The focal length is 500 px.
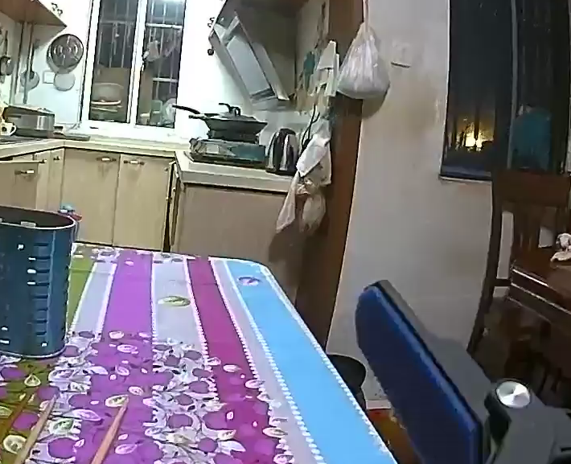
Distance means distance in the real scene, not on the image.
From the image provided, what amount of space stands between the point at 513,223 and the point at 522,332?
0.463 metres

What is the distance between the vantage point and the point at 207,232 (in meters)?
1.919

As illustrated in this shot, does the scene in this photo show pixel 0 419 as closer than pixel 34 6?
Yes

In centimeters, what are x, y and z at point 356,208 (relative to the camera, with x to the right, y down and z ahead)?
(25.3, -7.6, 173.7)

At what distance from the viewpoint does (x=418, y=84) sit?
171.5 centimetres

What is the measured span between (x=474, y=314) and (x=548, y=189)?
59.6cm

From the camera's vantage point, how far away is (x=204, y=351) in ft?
1.789

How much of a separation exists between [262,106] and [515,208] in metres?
1.649

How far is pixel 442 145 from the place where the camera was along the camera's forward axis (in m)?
1.789

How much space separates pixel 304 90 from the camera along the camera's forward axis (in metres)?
2.312

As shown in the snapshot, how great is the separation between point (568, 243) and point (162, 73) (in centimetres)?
324.8

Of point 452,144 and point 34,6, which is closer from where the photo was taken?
point 452,144

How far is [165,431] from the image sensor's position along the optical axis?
0.383 meters

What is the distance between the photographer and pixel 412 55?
1.688 m

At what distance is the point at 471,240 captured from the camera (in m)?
1.912

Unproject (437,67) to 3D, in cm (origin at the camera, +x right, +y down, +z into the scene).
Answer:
(59.7, -57.7, 172.6)

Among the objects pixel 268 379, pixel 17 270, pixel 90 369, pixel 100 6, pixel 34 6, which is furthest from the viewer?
pixel 100 6

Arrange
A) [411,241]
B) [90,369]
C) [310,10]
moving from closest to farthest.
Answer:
[90,369]
[411,241]
[310,10]

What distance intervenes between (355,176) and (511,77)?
2.988ft

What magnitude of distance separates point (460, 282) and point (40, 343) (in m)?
1.782

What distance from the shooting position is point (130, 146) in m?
3.208

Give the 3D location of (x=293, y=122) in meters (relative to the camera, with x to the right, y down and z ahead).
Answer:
(0.046, -0.537, 2.424)

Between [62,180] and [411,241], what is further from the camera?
[62,180]
